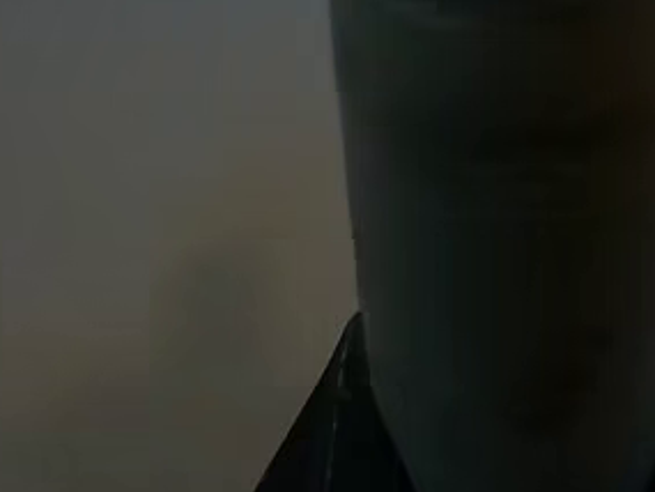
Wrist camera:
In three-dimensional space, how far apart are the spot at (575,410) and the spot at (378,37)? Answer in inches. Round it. 1
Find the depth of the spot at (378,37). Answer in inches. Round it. 2
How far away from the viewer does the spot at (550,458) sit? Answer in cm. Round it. 6
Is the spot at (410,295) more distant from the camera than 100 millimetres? no
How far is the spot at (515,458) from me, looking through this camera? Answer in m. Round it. 0.06
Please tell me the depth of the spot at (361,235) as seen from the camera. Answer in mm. 64
